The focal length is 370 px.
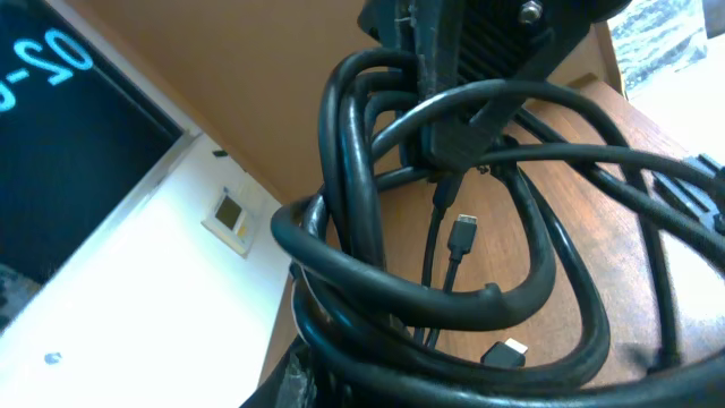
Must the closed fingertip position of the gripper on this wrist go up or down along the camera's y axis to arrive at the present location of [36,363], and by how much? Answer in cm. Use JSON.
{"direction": "down", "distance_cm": 16.9}

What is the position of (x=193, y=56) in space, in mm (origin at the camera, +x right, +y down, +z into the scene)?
(-375, -328, 806)

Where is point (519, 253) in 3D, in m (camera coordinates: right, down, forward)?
(0.238, 0.074, 0.559)

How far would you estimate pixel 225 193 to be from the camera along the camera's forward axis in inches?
34.50

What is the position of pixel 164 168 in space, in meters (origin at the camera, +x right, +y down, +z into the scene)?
(-0.431, -0.079, 0.795)

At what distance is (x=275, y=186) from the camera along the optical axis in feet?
3.33

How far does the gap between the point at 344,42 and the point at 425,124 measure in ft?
2.39

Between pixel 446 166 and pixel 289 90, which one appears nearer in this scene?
pixel 446 166

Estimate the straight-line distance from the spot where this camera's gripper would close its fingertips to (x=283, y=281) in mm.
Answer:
853

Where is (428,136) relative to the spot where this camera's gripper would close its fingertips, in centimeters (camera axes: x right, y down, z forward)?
(2.1, -5.5, 1.7)

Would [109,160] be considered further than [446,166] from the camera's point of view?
Yes

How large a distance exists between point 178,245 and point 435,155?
28.09 inches

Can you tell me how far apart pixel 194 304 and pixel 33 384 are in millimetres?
250

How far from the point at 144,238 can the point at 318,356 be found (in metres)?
0.71

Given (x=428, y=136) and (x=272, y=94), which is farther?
(x=272, y=94)

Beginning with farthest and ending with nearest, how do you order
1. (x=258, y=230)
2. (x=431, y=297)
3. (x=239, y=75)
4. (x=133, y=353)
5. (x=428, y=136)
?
(x=258, y=230) > (x=239, y=75) > (x=133, y=353) > (x=428, y=136) > (x=431, y=297)

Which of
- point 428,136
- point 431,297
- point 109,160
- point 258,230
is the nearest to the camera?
point 431,297

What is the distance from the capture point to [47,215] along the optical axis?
59.5cm

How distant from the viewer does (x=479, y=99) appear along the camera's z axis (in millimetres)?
115

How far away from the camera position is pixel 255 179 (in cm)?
99.2

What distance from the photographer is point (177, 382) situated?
595 millimetres

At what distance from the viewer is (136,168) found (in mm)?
769

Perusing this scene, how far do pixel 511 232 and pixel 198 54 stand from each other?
0.74 meters

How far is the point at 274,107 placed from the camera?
2.850ft

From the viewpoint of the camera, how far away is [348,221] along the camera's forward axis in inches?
3.30

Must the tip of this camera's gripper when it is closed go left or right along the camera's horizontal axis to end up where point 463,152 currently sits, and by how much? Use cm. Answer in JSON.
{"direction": "right", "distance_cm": 3.3}

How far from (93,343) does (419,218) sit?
59.0 centimetres
